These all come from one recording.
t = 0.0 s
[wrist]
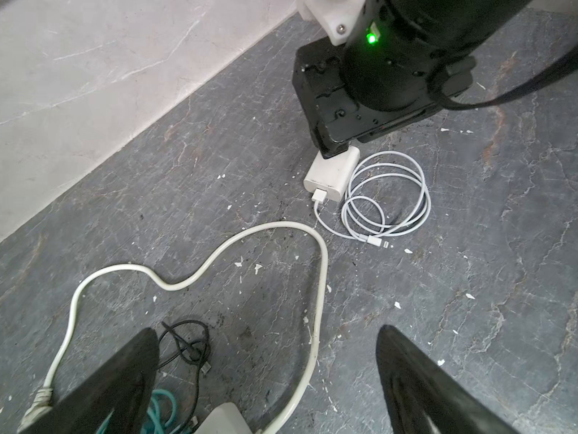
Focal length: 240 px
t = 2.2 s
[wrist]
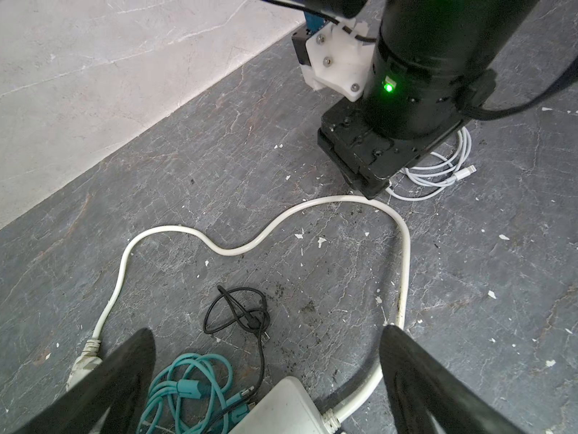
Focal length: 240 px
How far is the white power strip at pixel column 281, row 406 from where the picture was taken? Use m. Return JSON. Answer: {"estimate_m": 0.184}
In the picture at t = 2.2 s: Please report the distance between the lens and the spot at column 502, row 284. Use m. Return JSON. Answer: {"estimate_m": 0.216}
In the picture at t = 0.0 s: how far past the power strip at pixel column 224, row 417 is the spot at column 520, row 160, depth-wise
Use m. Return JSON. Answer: {"estimate_m": 0.071}
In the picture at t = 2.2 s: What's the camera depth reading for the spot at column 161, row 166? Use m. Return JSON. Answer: {"estimate_m": 0.364}
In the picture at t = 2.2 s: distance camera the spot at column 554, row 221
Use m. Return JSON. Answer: {"estimate_m": 0.228}
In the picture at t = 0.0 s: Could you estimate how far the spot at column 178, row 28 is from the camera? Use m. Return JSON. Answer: {"estimate_m": 0.398}
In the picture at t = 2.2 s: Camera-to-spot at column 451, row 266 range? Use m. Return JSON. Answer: {"estimate_m": 0.229}
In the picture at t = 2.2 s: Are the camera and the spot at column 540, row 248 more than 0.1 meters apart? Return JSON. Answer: {"estimate": true}
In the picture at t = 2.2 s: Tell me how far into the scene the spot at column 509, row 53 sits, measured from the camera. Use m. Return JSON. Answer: {"estimate_m": 0.315}
